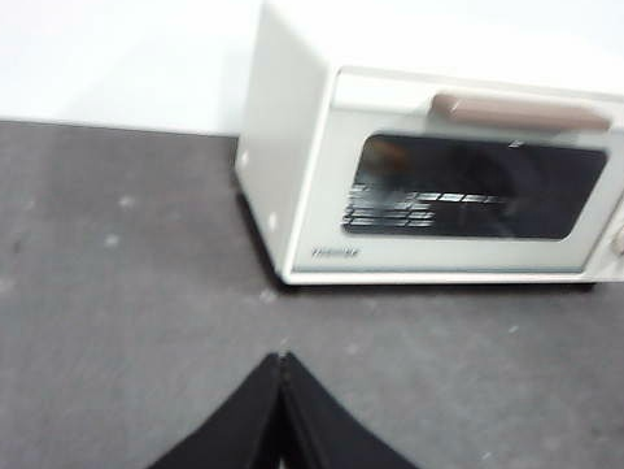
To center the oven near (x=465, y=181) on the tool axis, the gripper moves 14.5 cm to the right and 3.8 cm down.
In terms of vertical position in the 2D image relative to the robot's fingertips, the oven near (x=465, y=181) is further up.
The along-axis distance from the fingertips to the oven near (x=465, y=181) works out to 35.0 cm.
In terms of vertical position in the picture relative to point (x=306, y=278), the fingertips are further down.
